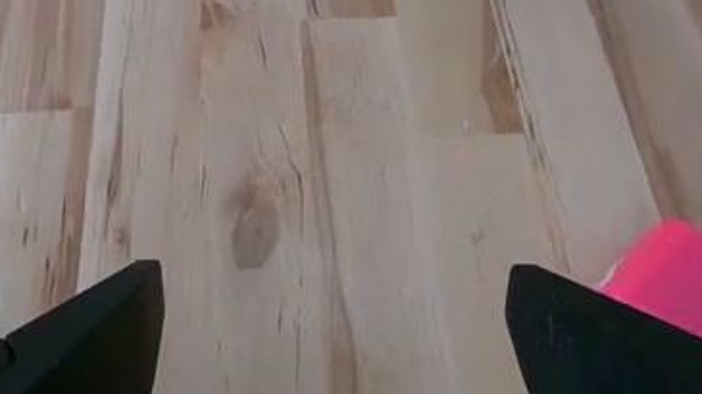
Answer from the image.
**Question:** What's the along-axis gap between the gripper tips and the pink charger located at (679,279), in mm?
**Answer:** 75 millimetres

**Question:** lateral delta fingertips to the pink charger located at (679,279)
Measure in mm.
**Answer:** Right by 114 millimetres

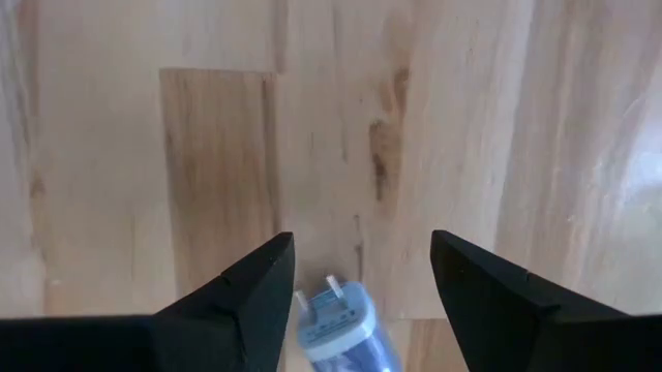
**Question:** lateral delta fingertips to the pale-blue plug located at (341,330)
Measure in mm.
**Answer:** Left by 9 millimetres

